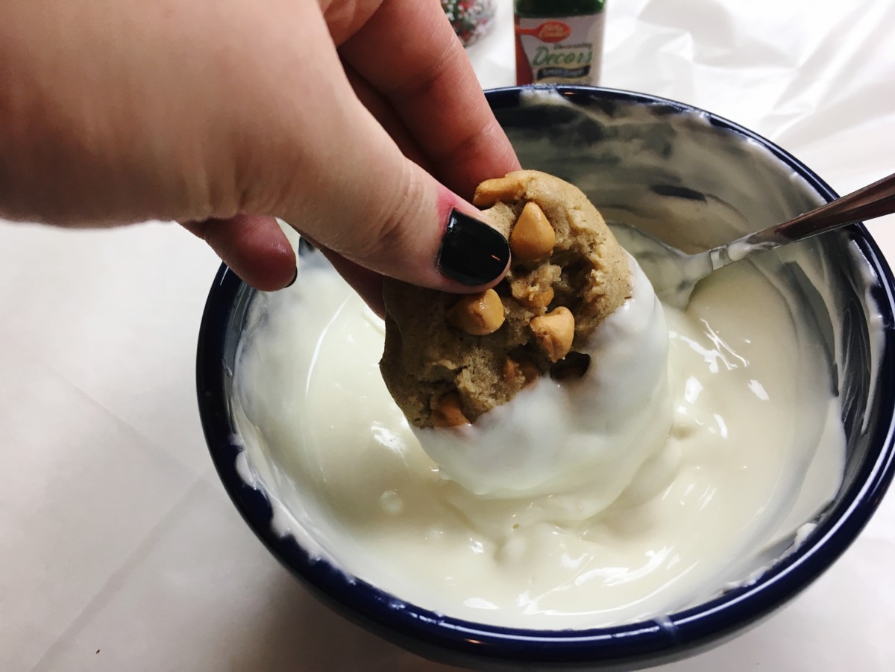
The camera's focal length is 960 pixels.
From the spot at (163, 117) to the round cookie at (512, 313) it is 7.8 cm.
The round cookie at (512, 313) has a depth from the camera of 18.3 cm.
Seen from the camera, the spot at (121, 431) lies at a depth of 23.2 cm.
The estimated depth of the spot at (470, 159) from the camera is 21.1 cm.
